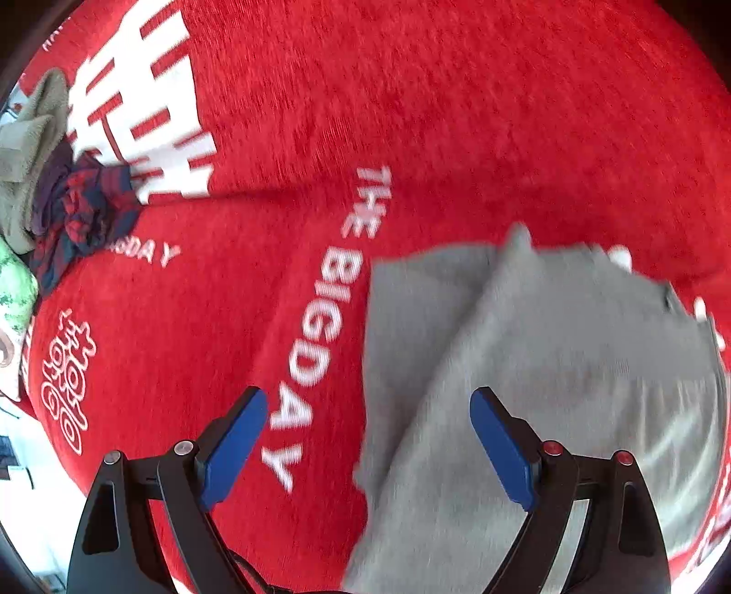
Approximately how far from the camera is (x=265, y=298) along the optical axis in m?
0.247

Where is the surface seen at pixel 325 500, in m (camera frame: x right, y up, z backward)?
(-0.029, -0.137, -0.168)

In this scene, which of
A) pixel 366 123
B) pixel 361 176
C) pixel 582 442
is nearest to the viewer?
pixel 582 442

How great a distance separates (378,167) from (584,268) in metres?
0.201

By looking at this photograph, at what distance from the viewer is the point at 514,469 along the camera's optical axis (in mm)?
69

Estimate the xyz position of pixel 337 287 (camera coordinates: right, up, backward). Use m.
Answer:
(-0.023, 0.020, -0.235)

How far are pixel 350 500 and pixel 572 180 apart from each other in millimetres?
299

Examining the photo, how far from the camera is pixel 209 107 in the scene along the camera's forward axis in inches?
7.42

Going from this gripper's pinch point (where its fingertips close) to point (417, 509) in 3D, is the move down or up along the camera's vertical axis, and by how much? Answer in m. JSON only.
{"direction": "down", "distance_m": 0.089}

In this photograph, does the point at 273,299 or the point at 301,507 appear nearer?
the point at 301,507

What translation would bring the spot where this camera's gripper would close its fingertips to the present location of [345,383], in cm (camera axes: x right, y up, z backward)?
(-1.4, -1.8, -6.9)

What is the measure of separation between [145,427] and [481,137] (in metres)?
0.387

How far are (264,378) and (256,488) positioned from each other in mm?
94

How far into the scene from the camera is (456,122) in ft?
0.532

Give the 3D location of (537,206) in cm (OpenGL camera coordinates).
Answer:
(15.4, 9.4, -20.7)

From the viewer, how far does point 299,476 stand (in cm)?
17.7

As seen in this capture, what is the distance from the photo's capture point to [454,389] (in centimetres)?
16.7

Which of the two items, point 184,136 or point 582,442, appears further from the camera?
point 184,136

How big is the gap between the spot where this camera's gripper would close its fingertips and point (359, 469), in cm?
7.0

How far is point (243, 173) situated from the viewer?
0.249 m

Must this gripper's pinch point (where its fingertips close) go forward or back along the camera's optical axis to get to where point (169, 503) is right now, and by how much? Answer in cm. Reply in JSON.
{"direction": "back", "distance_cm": 8.6}

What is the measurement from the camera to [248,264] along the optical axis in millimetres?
259

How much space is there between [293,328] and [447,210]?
6.87 inches

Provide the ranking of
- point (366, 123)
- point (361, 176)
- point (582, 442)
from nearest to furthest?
point (582, 442), point (366, 123), point (361, 176)

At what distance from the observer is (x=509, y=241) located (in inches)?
7.83

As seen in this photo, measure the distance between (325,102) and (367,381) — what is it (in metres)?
0.209

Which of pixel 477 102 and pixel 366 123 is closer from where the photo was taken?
pixel 477 102
